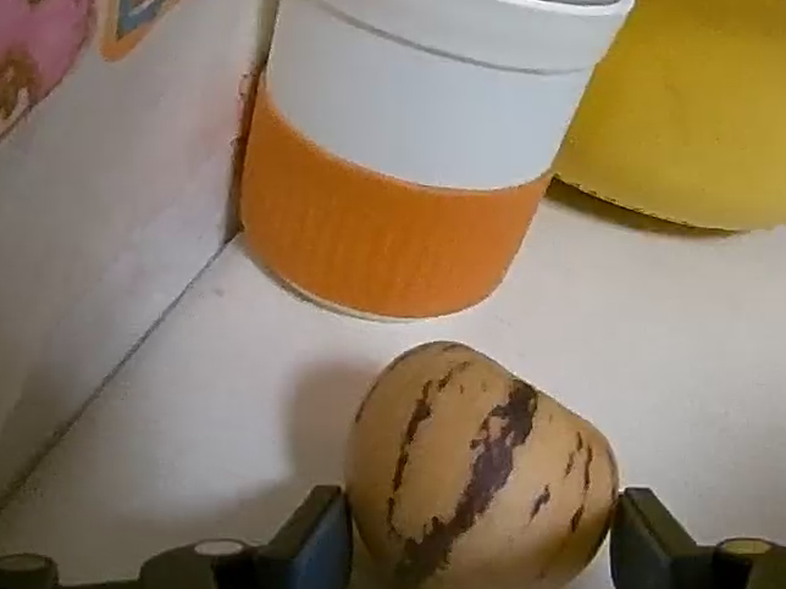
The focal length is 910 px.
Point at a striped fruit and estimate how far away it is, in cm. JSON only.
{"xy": [482, 492], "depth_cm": 14.0}
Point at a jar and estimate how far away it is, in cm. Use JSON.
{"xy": [448, 24], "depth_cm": 17.9}
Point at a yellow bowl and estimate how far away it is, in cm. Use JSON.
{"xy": [726, 112], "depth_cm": 26.0}
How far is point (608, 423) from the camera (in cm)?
22.3
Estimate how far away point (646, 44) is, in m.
0.249
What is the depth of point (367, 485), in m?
0.148
